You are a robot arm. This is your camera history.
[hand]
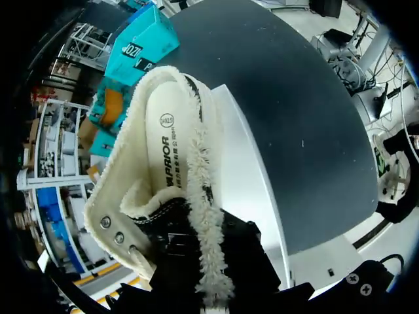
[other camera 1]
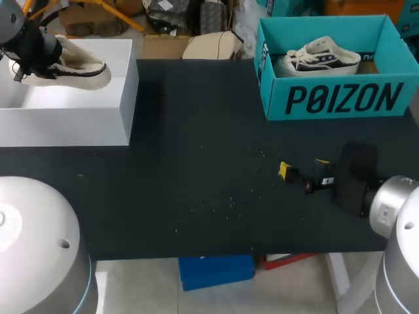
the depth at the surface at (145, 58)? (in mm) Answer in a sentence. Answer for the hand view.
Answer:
The depth is 378mm.
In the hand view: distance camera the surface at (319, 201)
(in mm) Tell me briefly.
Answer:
234mm from the camera.
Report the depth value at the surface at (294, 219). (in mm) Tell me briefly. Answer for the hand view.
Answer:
255mm.
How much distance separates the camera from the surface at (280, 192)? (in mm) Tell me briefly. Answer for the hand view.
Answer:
Around 271mm.
